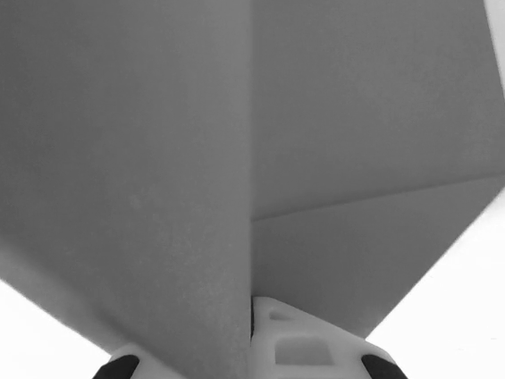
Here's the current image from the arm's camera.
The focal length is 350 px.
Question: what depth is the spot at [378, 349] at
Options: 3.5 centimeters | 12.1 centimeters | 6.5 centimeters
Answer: 6.5 centimeters

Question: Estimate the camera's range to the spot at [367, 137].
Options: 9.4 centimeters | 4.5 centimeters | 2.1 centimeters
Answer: 9.4 centimeters

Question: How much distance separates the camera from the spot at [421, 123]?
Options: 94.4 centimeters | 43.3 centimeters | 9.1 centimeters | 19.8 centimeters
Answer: 9.1 centimeters

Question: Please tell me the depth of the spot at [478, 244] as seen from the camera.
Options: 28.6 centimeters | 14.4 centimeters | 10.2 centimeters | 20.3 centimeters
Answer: 10.2 centimeters

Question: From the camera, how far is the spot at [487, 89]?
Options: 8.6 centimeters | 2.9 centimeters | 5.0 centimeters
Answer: 8.6 centimeters

